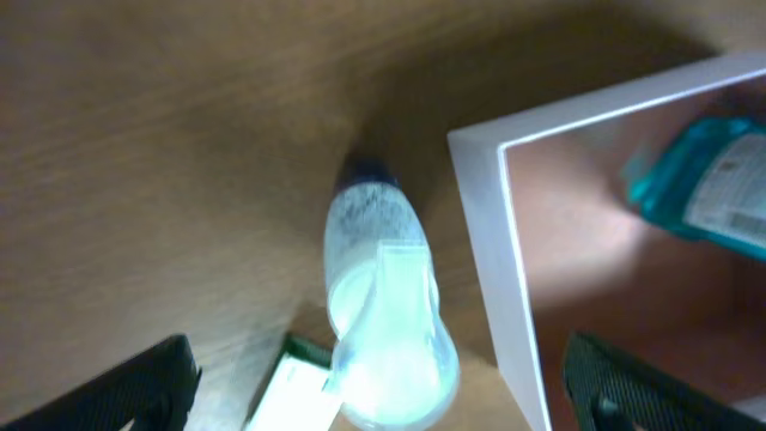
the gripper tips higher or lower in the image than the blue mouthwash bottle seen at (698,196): Lower.
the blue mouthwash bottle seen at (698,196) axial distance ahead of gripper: 13.7 cm.
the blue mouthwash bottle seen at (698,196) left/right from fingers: Right by 18.4 cm.
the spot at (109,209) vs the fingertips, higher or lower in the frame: Higher.
